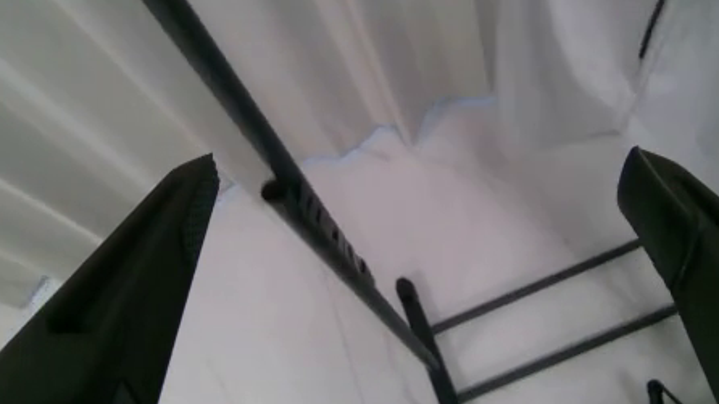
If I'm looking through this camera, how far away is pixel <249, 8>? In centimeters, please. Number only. 96.9
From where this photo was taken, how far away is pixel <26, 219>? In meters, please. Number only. 1.175
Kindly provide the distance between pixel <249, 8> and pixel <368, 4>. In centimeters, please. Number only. 22.8
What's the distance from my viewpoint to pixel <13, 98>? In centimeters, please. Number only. 97.5
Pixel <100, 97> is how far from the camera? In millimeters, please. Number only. 1024
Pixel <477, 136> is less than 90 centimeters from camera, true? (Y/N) N
